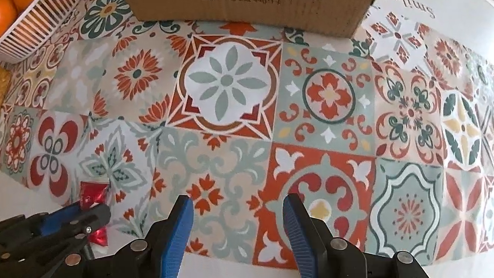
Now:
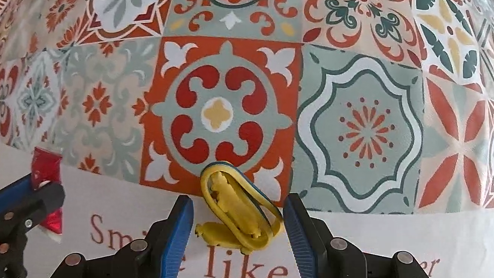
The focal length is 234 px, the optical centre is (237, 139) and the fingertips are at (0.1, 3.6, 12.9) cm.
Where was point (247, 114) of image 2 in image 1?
[340, 211]
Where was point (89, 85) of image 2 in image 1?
[194, 174]
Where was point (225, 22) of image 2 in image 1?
[324, 137]
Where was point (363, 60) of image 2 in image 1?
[409, 167]
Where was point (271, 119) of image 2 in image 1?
[354, 214]
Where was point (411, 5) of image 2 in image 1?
[440, 113]
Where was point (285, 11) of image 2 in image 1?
[364, 129]
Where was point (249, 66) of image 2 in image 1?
[342, 175]
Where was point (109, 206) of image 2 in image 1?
out of view
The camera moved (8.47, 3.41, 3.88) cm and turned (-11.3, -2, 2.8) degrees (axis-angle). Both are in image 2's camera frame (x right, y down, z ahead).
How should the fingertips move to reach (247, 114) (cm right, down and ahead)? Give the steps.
In image 1: (340, 211)
Lens distortion: too large to triangulate
Estimated depth ≈ 13.4 cm
Right of the camera = (x − centre x) × depth / focal length = (247 − 237) × 13.4 / 234 = 0.6 cm
Down from the camera = (y − centre y) × depth / focal length = (114 − 139) × 13.4 / 234 = -1.4 cm
From the fingertips = (right, down, depth) − fingertips = (0.6, -1.4, 13.4) − (0.1, 3.6, 12.9) = (0.5, -5.0, 0.5) cm
Between the fingers? no
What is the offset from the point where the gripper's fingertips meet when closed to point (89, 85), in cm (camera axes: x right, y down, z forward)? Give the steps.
In image 1: (194, 174)
Lens distortion: too large to triangulate
Estimated depth ≈ 14.8 cm
Right of the camera ≈ -11.2 cm
Down from the camera ≈ -4.1 cm
From the fingertips = (right, down, depth) − fingertips = (-11.2, -4.1, 14.8) − (0.1, 3.6, 12.9) = (-11.3, -7.7, 1.9) cm
Between the fingers? no
